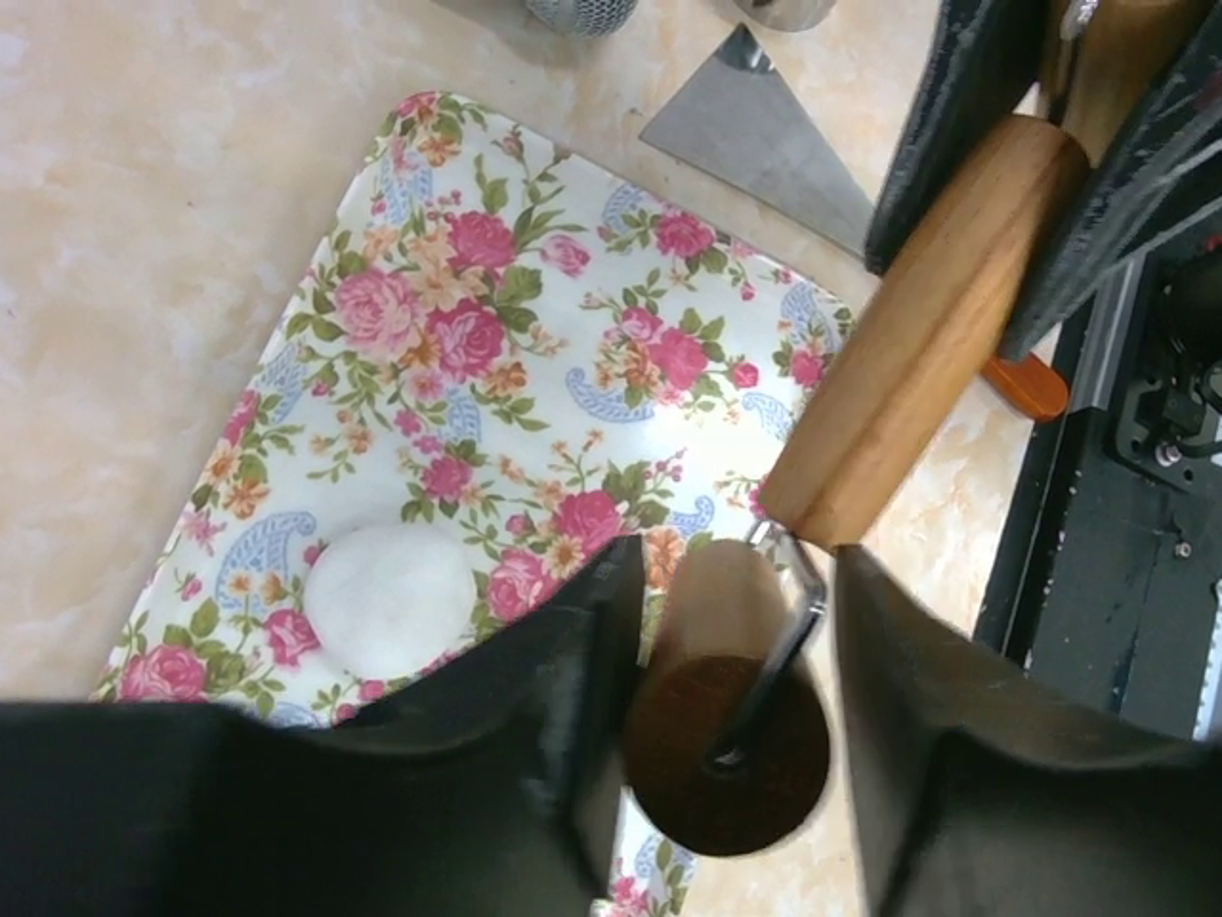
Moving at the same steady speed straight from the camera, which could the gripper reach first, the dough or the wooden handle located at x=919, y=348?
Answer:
the wooden handle
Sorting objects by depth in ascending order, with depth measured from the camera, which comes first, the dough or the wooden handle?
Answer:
the wooden handle
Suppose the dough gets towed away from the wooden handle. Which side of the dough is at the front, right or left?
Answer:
left
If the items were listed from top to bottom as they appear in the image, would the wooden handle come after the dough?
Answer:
no
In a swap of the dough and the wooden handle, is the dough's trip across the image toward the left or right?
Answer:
right
